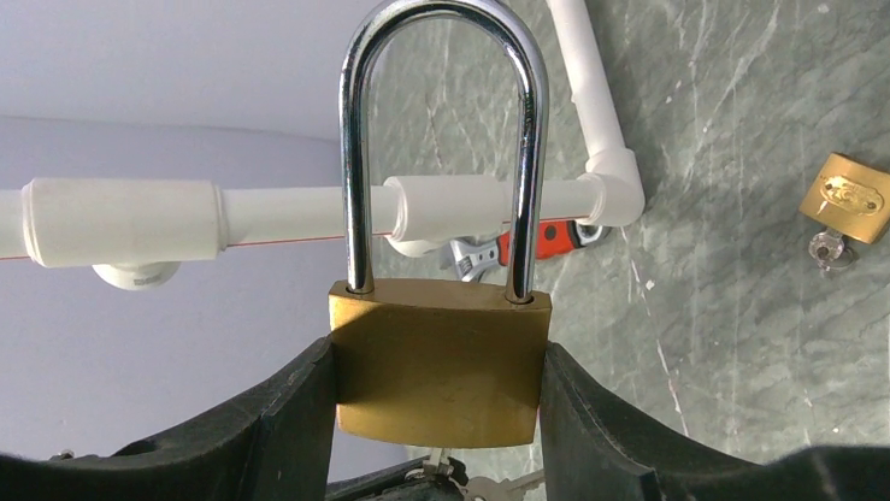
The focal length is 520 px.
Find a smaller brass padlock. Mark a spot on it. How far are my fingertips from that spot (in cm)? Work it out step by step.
Where the fingertips would meet: pixel (441, 352), depth ≈ 14.9 cm
Smaller brass padlock: pixel (859, 195), depth ≈ 23.6 cm
Forward = object depth − fingertip depth = 23.6 − 14.9 = 8.7 cm
Right of the fingertips ≈ 18.7 cm
Down from the fingertips ≈ -6.0 cm
Straight-line distance = √(forward² + right² + down²) = √(8.7² + 18.7² + (-6.0)²) = 21.5 cm
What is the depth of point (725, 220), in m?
0.308
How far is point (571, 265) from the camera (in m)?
0.427
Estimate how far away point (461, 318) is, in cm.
13.0
